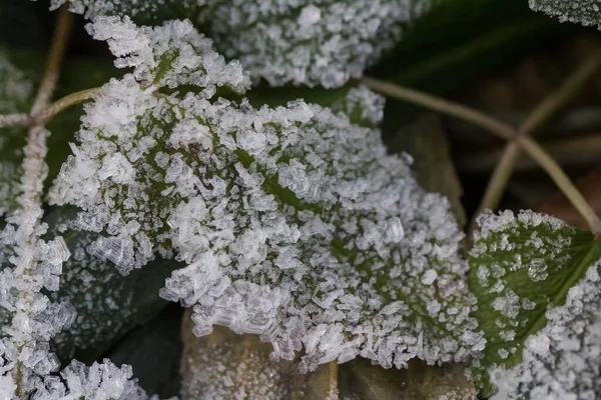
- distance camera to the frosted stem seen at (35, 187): 9.5 centimeters
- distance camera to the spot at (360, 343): 8.9 centimeters
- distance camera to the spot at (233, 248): 8.8 centimeters
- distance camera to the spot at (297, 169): 9.0 centimeters
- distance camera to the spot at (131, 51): 8.9 centimeters
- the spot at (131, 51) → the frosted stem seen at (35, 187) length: 1.7 centimeters
